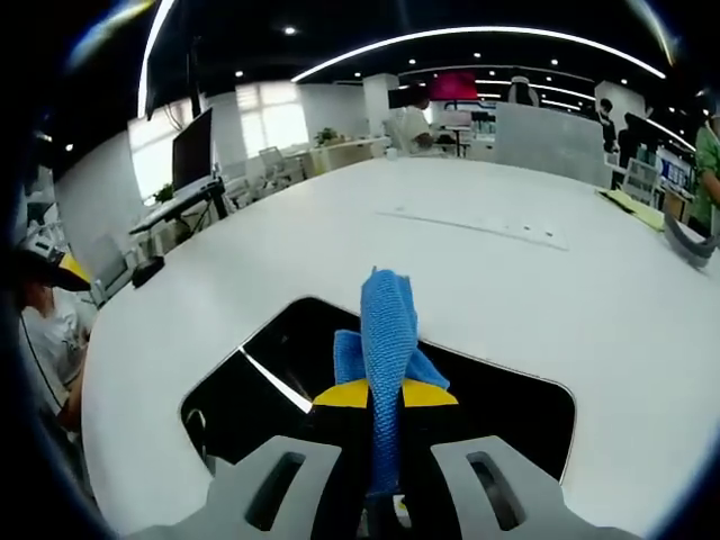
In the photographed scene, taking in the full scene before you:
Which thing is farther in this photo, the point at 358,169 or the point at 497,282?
the point at 358,169

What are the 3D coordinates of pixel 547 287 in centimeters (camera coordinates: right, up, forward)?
(16.2, -1.1, 17.7)

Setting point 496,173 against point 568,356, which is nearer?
point 568,356

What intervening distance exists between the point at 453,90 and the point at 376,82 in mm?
3798

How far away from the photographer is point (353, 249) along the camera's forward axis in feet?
0.927

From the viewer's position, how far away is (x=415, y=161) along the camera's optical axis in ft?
2.637

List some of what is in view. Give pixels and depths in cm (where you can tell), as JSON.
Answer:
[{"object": "mirror", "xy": [281, 360]}, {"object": "folded blue cleaning cloth", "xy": [386, 338], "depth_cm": 10.9}]

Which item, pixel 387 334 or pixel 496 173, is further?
pixel 496 173

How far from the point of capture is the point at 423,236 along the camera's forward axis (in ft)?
0.935

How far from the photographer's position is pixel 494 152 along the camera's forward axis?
71.9cm

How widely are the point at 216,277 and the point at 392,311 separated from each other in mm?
282

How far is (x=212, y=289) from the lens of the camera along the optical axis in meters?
0.256

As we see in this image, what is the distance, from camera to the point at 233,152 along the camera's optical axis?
3574mm

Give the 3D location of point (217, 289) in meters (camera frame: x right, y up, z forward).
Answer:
(-0.195, -0.018, 0.254)

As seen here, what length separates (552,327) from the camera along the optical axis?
0.140 metres

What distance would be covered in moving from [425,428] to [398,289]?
0.079m

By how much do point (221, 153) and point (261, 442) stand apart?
496.9 cm

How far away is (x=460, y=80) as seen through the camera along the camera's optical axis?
1811 millimetres
